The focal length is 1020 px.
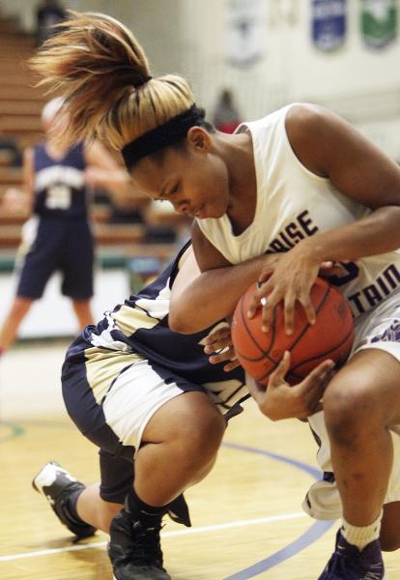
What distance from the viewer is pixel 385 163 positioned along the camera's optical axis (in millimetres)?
2373

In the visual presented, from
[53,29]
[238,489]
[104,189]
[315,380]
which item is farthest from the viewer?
[104,189]

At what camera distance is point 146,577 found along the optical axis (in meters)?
2.62

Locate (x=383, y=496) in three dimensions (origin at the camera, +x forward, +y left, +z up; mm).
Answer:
(2275, -408, -460)

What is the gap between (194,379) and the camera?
9.27 ft

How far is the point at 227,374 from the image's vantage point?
280cm

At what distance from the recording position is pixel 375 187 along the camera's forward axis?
2361mm

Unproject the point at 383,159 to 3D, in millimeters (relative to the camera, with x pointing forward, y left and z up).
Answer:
(2373, -426, 302)

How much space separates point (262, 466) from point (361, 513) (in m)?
2.05

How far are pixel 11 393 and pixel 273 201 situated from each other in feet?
15.3

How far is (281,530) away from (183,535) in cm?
32

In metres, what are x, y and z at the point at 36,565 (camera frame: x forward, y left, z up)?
(2.96, 0.47, -0.80)

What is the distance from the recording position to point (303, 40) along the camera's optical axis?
1375cm

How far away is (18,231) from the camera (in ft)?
37.4

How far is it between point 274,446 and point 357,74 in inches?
364

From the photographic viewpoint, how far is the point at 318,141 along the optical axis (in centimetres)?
238

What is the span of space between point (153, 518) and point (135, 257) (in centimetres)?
745

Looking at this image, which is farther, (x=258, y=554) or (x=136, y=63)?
(x=258, y=554)

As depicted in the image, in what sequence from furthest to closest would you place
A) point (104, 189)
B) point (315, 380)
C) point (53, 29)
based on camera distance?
point (104, 189) > point (53, 29) > point (315, 380)

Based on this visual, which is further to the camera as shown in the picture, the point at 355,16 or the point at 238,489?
the point at 355,16

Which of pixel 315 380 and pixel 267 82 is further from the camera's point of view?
pixel 267 82

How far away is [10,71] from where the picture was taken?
1500 cm

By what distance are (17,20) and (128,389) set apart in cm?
1499
